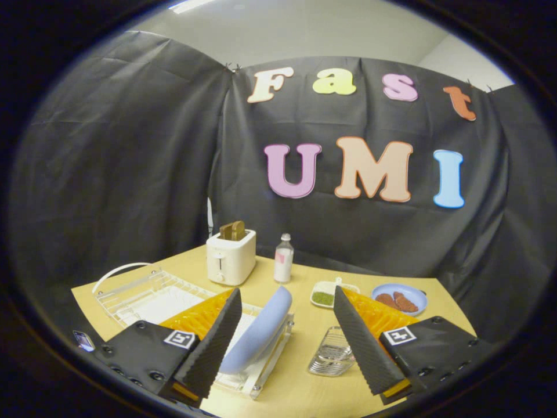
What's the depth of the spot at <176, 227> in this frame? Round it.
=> 90 cm
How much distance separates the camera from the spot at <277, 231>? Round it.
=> 103 cm
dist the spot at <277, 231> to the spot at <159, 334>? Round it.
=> 98 cm
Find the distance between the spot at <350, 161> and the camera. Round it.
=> 83 cm
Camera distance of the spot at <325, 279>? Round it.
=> 63 cm
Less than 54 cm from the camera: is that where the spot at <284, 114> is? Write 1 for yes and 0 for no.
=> 0
